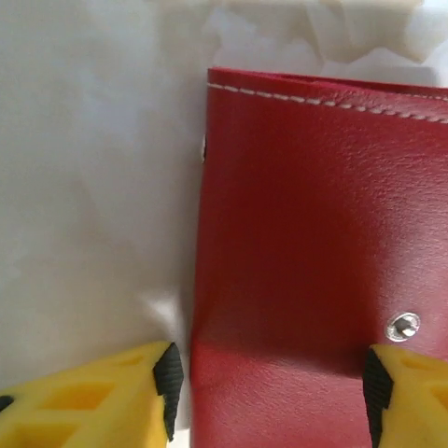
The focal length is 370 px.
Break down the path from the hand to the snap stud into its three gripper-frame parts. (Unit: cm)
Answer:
Right 3.3 cm, up 0.9 cm and forward 0.3 cm
